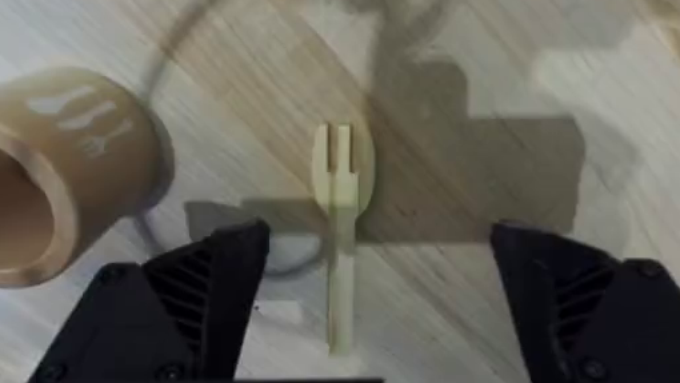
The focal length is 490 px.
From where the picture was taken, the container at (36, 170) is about 14.0cm away.
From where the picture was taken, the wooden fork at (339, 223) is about 19.9cm away.
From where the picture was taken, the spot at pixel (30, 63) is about 18.7cm away.
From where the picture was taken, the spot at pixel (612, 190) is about 18.8cm away.
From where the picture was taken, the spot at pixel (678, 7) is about 15.9cm away.
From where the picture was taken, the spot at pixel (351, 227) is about 20.0cm away.
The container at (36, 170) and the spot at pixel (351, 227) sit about 10.8cm from each other.
